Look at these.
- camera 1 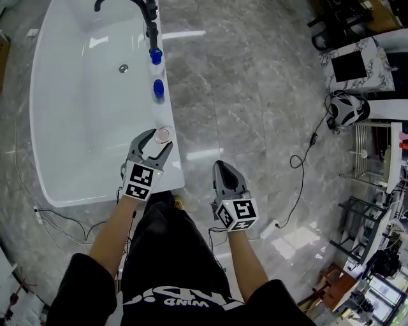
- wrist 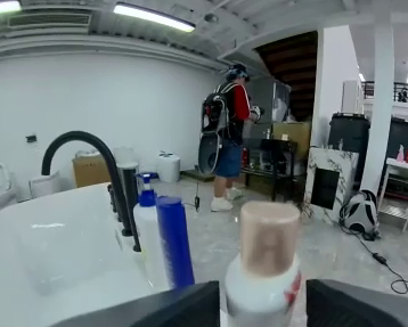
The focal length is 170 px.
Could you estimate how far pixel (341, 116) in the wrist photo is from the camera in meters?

1.89

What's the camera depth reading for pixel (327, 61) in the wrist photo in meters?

2.10

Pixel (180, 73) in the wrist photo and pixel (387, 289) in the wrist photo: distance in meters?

4.79

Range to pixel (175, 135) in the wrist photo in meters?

4.13

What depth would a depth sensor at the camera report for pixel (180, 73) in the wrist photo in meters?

3.98

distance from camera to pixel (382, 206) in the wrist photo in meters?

1.20

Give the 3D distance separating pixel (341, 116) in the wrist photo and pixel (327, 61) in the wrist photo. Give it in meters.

0.97

